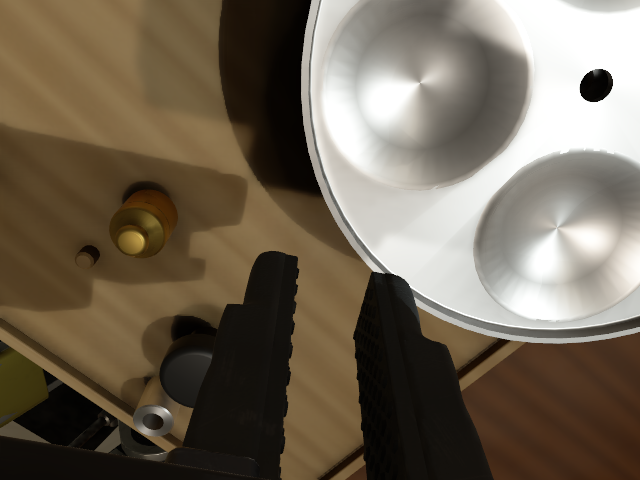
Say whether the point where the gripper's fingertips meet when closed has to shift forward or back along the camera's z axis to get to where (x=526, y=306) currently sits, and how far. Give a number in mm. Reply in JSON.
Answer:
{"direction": "forward", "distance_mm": 47}

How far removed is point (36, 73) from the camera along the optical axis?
0.711ft

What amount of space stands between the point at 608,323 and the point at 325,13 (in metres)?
0.139

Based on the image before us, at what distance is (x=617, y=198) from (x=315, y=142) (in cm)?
10.1

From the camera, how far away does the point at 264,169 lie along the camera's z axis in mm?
232

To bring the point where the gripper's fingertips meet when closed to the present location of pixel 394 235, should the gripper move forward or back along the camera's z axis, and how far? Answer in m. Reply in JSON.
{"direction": "forward", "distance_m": 0.034}

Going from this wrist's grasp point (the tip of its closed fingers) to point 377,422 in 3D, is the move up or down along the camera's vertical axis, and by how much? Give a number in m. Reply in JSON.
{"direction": "down", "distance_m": 0.019}

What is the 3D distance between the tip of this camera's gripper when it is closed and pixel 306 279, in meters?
0.100

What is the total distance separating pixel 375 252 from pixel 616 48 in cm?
9.1

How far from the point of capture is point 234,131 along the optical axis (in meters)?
0.225

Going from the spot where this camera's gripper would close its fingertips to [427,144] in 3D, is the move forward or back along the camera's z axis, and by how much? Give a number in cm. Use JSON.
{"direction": "forward", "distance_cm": 3.0}

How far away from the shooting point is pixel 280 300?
125 millimetres

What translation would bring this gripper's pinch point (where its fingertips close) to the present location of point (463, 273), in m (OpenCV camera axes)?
(0.046, -0.004, 0.040)

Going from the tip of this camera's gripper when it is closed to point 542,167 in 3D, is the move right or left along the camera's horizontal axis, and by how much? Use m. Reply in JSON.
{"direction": "right", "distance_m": 0.067}

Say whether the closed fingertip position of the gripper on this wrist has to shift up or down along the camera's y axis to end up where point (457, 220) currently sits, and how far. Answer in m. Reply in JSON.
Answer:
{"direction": "up", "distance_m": 0.021}

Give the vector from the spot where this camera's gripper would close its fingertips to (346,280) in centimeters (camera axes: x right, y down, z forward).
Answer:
(1.0, 0.3, 10.0)

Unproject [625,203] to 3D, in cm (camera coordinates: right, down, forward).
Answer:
(9.9, -1.2, 18.8)

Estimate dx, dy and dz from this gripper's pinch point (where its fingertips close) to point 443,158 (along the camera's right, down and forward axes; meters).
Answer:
(0.037, -0.040, 0.029)

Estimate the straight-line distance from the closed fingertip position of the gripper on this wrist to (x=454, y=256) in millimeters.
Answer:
57

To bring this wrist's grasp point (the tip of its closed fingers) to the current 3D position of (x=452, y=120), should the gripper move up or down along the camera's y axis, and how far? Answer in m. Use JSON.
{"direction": "up", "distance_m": 0.052}
